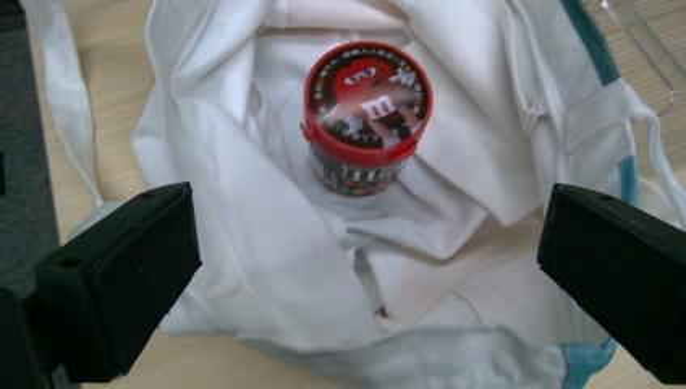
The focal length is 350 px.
Confirm or deny: the red lid is wider than 100 millimetres. -> no
How far do you reckon the bag at pixel [387, 287] is from the red lid at pixel [368, 89]? [millimetres] Number only. -> 113
